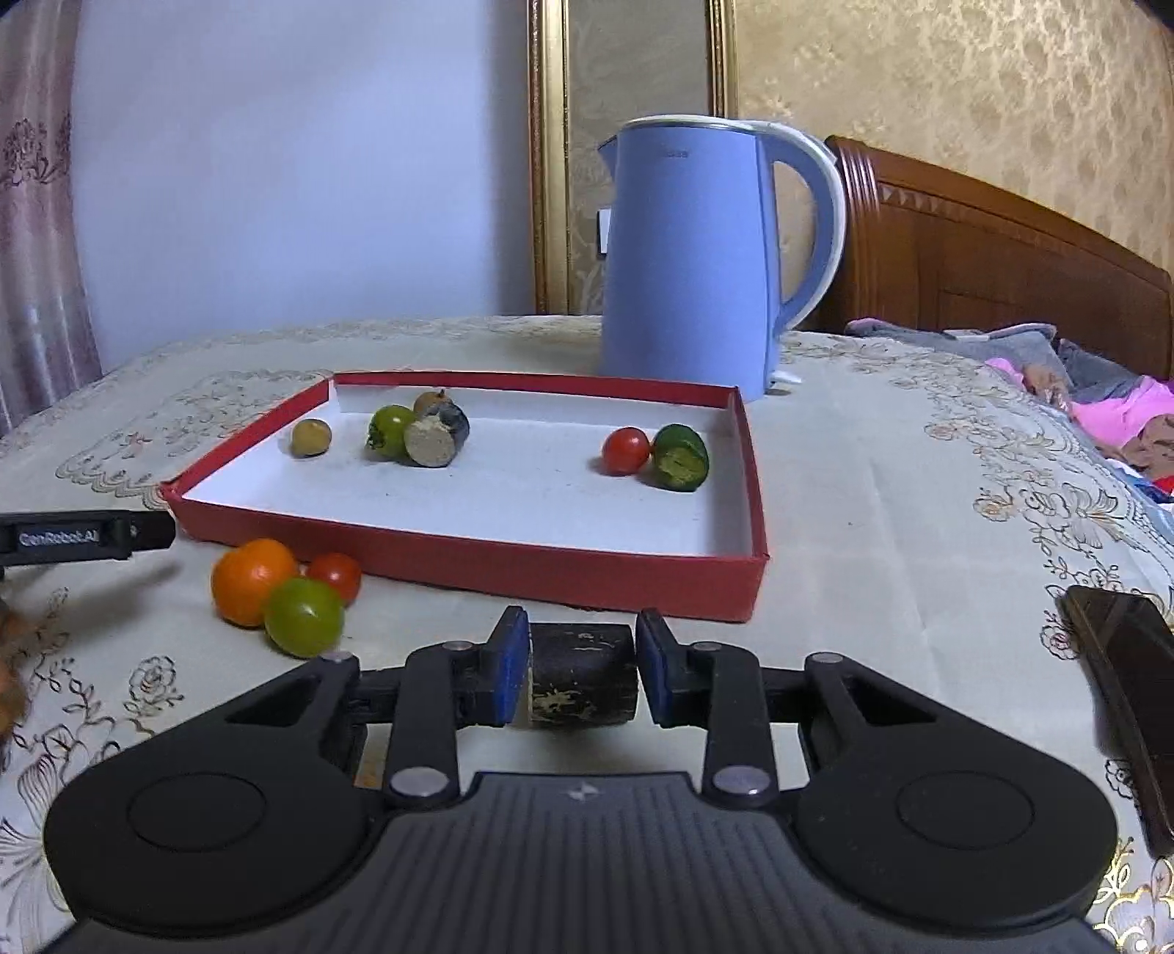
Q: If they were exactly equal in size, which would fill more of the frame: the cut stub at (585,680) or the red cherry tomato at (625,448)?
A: The cut stub.
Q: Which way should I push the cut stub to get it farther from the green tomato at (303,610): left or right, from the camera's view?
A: Right.
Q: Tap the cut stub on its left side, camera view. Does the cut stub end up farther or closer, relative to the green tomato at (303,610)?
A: Farther.
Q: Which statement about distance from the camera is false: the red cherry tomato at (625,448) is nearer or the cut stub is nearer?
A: The red cherry tomato is nearer.
